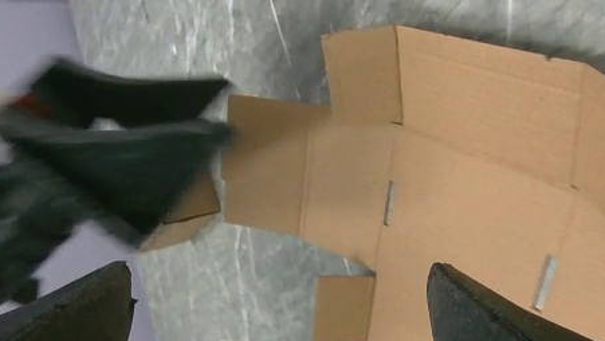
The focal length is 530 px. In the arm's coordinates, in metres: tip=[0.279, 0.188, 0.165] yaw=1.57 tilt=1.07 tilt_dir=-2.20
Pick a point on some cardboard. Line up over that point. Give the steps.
Cardboard: at (488, 160)
Spot straight below the gripper: (580, 188)
Gap right in the picture ~ -0.048 m
Gap up in the picture ~ 0.004 m
Picture right, in the arm's axes = (cos(yaw), sin(yaw)) = (cos(1.57), sin(1.57)) = (0.001, 1.000)
Picture up, in the arm's axes = (-sin(yaw), cos(yaw)) = (-1.000, 0.001)
Move = gap right * picture right + gap up * picture up = -0.048 * (0.001, 1.000) + 0.004 * (-1.000, 0.001) = (-0.004, -0.048) m
Goal = tip + move = (0.279, 0.188) + (-0.004, -0.048) = (0.275, 0.140) m
Distance to move = sqrt((-0.004)**2 + (-0.048)**2) = 0.048 m
Lined up already (within 0.02 m)? 0.048 >= 0.02, so no
